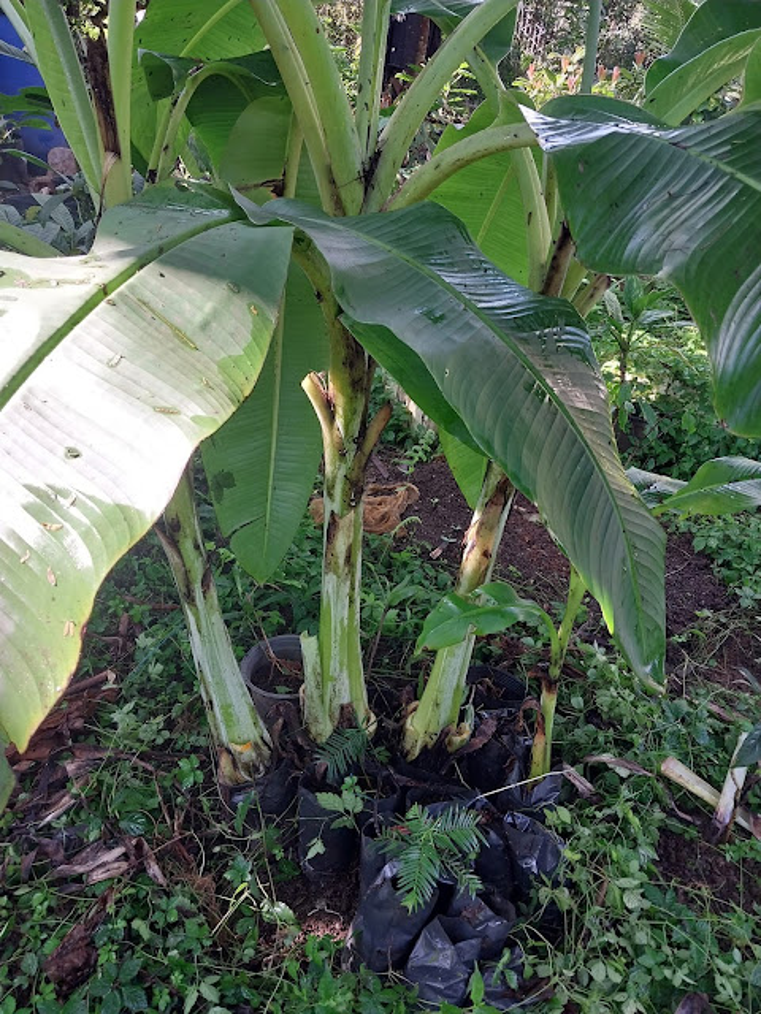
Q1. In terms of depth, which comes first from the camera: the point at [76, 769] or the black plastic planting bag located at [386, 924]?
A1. the black plastic planting bag located at [386, 924]

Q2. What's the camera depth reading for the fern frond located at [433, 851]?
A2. about 1.35 m

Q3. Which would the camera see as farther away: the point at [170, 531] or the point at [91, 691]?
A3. the point at [91, 691]

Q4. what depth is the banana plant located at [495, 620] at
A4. about 1.30 m

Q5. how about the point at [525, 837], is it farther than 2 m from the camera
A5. no

